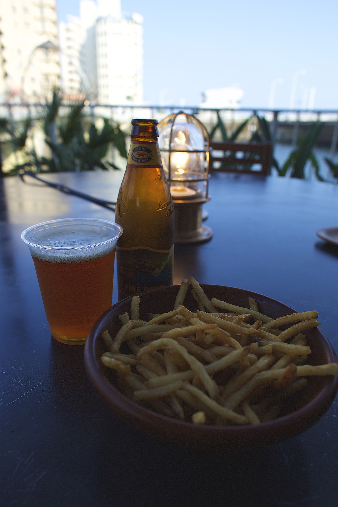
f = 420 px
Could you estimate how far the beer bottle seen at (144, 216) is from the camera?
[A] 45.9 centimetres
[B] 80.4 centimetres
A
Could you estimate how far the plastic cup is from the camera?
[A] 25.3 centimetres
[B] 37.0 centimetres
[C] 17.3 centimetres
B
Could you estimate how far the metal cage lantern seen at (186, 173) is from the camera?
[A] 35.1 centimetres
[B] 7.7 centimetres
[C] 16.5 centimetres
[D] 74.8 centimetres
D
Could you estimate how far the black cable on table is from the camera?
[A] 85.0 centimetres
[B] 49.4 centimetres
A
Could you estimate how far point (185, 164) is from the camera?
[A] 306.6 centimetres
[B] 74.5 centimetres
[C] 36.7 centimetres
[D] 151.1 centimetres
B
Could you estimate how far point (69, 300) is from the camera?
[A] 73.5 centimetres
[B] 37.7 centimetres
B
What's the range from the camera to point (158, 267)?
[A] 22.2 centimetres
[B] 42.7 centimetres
B
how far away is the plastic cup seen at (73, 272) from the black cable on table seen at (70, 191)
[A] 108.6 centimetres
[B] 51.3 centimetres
B
